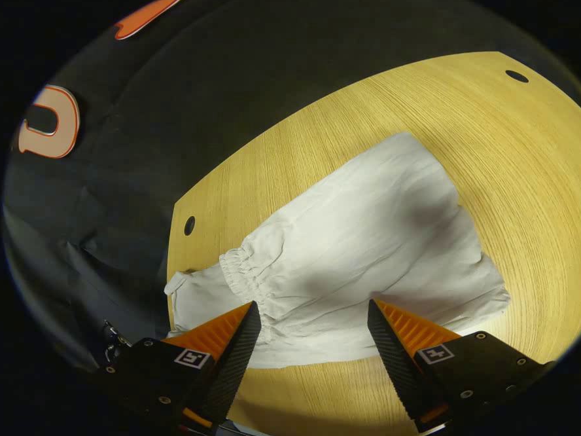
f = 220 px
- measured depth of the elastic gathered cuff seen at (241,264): 25.8 centimetres
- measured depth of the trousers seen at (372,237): 18.9 centimetres
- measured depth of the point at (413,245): 15.4 centimetres
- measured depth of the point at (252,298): 24.8 centimetres
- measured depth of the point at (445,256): 13.3 centimetres
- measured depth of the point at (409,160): 18.2 centimetres
